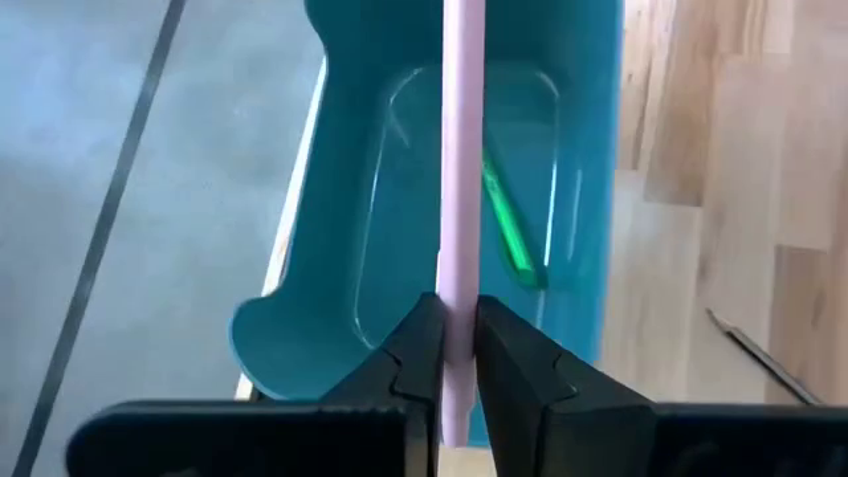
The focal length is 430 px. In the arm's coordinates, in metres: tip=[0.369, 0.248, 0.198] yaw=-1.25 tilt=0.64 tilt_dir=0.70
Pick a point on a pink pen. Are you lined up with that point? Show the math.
Pink pen: at (463, 159)
Going straight down, the gripper lands at: (519, 337)
Offset right in the picture ≈ 0.003 m
Offset up in the picture ≈ 0.035 m
Picture right, in the arm's axes = (cos(yaw), sin(yaw)) = (cos(-1.25), sin(-1.25)) = (0.315, -0.949)
Picture up, in the arm's axes = (-sin(yaw), cos(yaw)) = (0.949, 0.315)
Move = offset right × picture right + offset up × picture up = 0.003 × (0.315, -0.949) + 0.035 × (0.949, 0.315) = (0.034, 0.008) m
New position = tip + move = (0.369, 0.248) + (0.034, 0.008) = (0.403, 0.256) m
Length of the move = √(0.034² + 0.008²) = 0.035 m
Lined up (within 0.02 m)? 0.035 ≥ 0.02, so no
